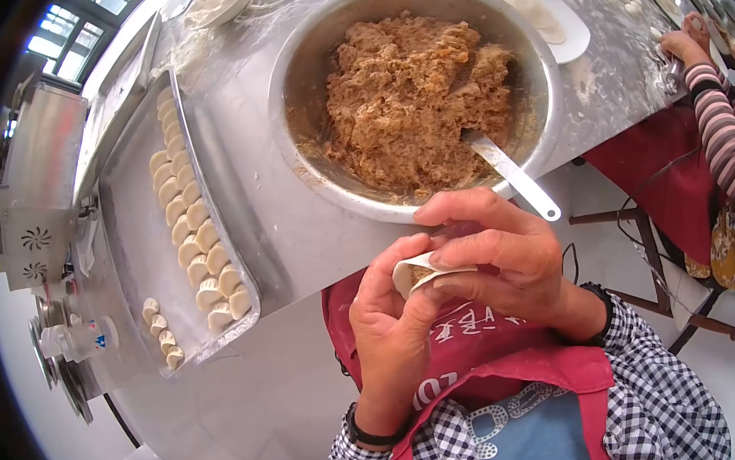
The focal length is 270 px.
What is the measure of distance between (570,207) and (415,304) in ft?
2.908

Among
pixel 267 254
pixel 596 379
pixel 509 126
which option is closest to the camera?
pixel 596 379

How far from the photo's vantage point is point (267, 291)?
1.106 feet

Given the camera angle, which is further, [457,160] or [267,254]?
[267,254]

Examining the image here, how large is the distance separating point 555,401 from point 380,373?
0.154 metres

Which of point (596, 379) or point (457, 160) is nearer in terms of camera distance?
point (596, 379)

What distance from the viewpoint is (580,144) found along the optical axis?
0.835 feet

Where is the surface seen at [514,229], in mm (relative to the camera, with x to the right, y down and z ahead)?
(89, -1, 150)

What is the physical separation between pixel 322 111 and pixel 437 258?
224 mm

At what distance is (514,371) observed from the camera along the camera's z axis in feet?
0.500

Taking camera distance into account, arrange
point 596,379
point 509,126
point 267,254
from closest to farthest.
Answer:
point 596,379 → point 509,126 → point 267,254

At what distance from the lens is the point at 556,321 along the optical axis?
0.164m

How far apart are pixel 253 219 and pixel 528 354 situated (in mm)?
340

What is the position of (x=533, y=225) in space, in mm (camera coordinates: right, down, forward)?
(103, -3, 148)

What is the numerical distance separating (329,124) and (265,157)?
10.0cm

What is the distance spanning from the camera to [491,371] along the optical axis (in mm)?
160

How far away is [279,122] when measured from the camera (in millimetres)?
238

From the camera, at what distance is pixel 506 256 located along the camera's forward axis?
137 mm

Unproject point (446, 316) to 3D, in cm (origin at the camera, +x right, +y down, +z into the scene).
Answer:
(9.1, 10.1, 29.8)

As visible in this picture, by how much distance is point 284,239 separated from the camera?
0.329 metres

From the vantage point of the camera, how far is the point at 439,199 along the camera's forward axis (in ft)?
0.512

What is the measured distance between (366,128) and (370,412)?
0.809 ft
